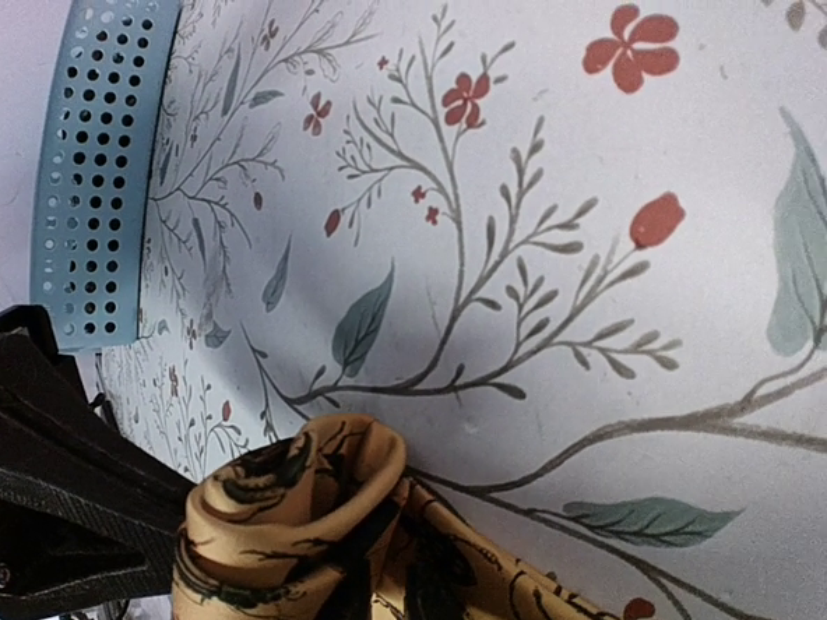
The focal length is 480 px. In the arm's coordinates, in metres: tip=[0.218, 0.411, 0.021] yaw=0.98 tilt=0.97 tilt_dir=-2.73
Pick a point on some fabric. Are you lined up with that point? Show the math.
Fabric: pixel (270, 541)
Where the gripper would land if lowered straight down: (388, 576)
Error right in the picture ≈ 0.012 m, after correcting for the viewing angle (in raw pixels, the point is left of the landing spot)
Error up in the picture ≈ 0.021 m
Picture right, in the arm's axes = (cos(yaw), sin(yaw)) = (cos(0.98), sin(0.98)) = (0.557, 0.830)
Picture up, in the arm's axes = (-sin(yaw), cos(yaw)) = (-0.830, 0.557)
Move = error right × picture right + error up × picture up = 0.012 × (0.557, 0.830) + 0.021 × (-0.830, 0.557) = (-0.011, 0.022) m
Goal = tip + move = (0.218, 0.411) + (-0.011, 0.022) = (0.207, 0.433) m
Length of the move = √((-0.011)² + 0.022²) = 0.025 m
Lined up (within 0.02 m)? 0.025 ≥ 0.02, so no
